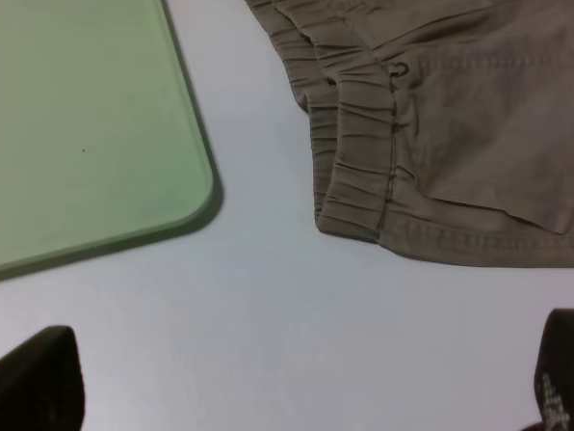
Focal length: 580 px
Looking through the camera, pixel (67, 130) is about 44cm away.
In this image, the depth of pixel (383, 246) is roughly 39cm.
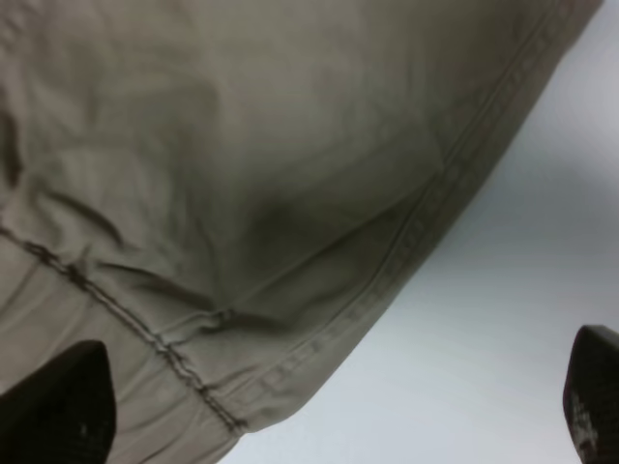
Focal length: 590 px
Looking through the camera, pixel (565, 141) is about 23cm away.
In this image, the depth of pixel (488, 312) is roughly 23cm.
